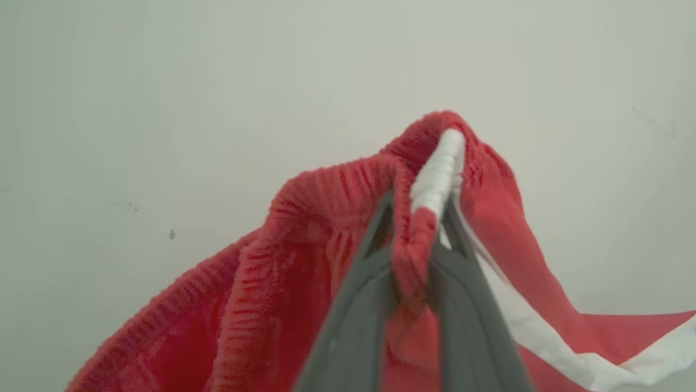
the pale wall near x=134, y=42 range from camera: 0.251 m.
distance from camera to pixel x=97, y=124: 0.270 m.
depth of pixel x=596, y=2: 0.318 m.
